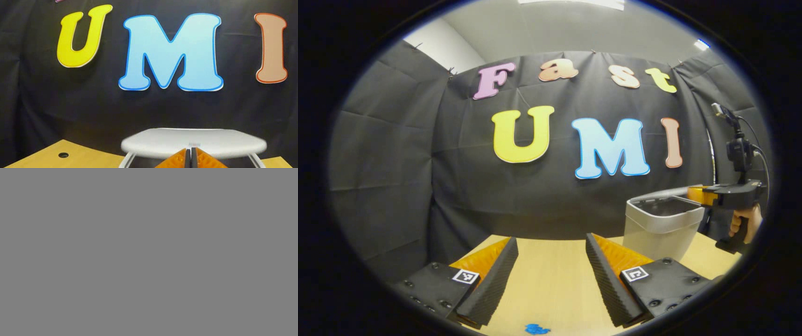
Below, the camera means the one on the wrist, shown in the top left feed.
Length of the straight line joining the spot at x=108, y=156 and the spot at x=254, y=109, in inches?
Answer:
My estimate is 26.3 inches.
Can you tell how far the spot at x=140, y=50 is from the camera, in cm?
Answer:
Maybe 51.3 centimetres.
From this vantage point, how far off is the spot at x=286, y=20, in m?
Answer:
Approximately 0.368 metres.
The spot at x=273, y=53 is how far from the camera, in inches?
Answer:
That's 15.8 inches.
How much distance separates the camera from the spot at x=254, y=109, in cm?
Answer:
45.0 centimetres, roughly.
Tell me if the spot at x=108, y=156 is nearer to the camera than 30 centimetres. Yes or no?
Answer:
No.
